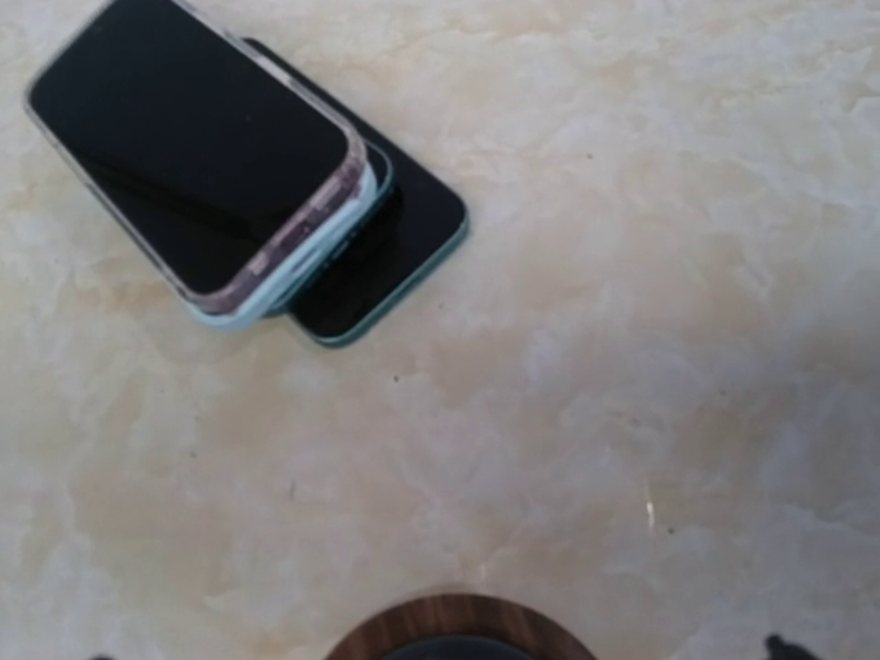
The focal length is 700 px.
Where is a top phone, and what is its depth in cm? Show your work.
Position in the image: (222, 164)
Endpoints: (117, 219), (281, 72)
Size in pixels = sqrt((281 - 117)^2 + (219 - 72)^2) = 220 px
Real size: about 7.4 cm
Distance = focal length * real size / size in pixels = 700 * 7.4 / 220 = 23.5 cm
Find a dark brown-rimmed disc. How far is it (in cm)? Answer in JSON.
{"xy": [457, 615], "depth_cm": 18.6}
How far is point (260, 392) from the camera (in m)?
0.229
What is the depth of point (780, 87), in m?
0.262
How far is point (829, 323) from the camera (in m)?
0.218
